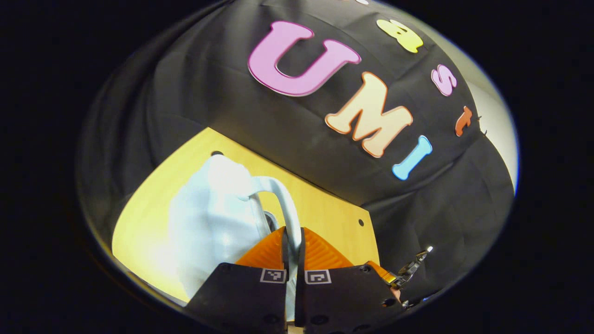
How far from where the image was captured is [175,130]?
559mm

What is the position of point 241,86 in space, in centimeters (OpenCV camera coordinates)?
(-20.8, -35.3, 45.5)

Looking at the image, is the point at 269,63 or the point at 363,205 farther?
the point at 363,205

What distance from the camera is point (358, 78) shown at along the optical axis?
1.343ft

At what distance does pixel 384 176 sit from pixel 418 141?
0.969 ft

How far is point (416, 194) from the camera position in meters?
0.703

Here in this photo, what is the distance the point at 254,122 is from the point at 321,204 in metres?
0.518

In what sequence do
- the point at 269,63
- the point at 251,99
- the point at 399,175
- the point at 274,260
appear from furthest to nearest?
1. the point at 399,175
2. the point at 251,99
3. the point at 269,63
4. the point at 274,260

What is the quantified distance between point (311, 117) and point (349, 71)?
25.5 centimetres

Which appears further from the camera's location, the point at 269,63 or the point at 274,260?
the point at 269,63

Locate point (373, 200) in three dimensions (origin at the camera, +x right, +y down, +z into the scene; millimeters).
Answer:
(497, 231, 845)

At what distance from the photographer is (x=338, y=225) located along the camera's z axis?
641mm

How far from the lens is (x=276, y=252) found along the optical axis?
0.094m

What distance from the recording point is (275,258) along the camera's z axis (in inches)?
3.38

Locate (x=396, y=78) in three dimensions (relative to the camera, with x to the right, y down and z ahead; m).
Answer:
(0.397, -0.410, 0.383)

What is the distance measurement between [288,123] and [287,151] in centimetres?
15.5

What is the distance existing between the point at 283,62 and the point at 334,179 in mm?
643

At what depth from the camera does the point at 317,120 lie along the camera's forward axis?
21.47 inches

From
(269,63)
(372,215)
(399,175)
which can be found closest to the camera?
(269,63)

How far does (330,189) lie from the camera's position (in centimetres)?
80.0

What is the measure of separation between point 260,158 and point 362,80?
56.9cm

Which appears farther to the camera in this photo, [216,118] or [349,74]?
[216,118]

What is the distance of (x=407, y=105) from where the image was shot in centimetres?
45.0
